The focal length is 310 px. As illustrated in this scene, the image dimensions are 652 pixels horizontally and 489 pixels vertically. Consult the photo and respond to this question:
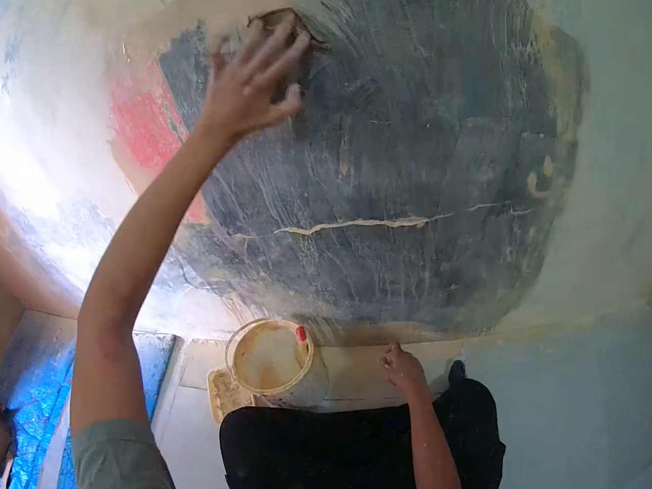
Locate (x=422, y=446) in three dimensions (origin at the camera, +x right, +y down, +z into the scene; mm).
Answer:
(167, 323, 397)

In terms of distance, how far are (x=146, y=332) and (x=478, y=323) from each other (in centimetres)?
103.1

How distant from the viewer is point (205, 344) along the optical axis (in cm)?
87.8

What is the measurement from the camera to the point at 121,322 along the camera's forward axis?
21.5 centimetres

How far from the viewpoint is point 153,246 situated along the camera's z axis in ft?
0.895

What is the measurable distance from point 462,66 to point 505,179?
0.185 metres

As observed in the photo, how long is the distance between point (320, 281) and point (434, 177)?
0.309 m

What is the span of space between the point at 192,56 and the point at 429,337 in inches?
30.21

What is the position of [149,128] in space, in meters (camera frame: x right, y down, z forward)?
(-0.272, -0.184, 0.396)

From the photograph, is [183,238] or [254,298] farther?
[254,298]

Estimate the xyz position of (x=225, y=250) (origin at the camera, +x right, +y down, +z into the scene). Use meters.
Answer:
(-0.198, 0.012, 0.579)

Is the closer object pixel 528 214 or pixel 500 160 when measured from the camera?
pixel 500 160

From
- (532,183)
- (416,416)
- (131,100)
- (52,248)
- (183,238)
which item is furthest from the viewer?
(52,248)

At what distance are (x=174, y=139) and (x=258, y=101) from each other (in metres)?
0.185

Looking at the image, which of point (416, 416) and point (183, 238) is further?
point (183, 238)

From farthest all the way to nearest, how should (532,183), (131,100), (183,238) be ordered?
1. (183,238)
2. (532,183)
3. (131,100)

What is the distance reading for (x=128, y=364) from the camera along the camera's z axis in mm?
201

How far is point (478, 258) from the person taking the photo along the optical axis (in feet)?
1.713

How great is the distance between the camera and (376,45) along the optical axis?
30.3 centimetres

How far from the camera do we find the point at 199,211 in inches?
19.97

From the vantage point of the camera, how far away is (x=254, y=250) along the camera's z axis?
0.567 m

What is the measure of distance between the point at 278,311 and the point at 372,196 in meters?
0.381

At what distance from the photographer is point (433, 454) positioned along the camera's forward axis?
0.380 meters
